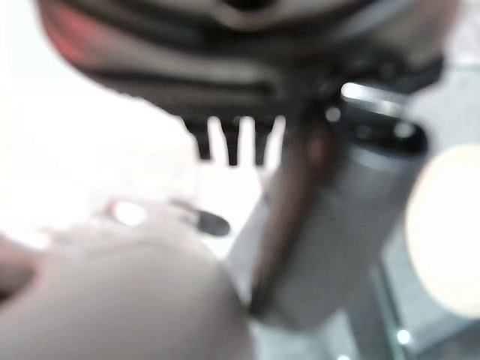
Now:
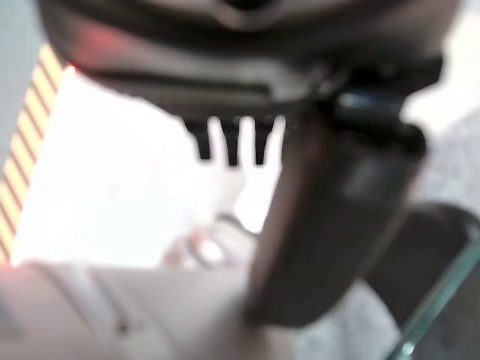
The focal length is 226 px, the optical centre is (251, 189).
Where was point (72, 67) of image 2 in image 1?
on the gripper
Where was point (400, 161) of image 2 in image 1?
on the gripper
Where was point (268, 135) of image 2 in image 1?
on the gripper
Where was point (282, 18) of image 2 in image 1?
on the gripper
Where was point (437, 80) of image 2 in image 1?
on the gripper
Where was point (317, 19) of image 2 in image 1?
on the gripper
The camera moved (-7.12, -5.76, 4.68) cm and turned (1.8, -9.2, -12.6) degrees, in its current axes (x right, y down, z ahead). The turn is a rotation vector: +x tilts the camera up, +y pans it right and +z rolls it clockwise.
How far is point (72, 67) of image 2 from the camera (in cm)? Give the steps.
Match in image 1: it moves with the camera, so can't triangulate
Depth ≈ 4.5 cm
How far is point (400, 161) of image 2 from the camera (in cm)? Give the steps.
Match in image 1: it moves with the camera, so can't triangulate
Depth ≈ 4.8 cm
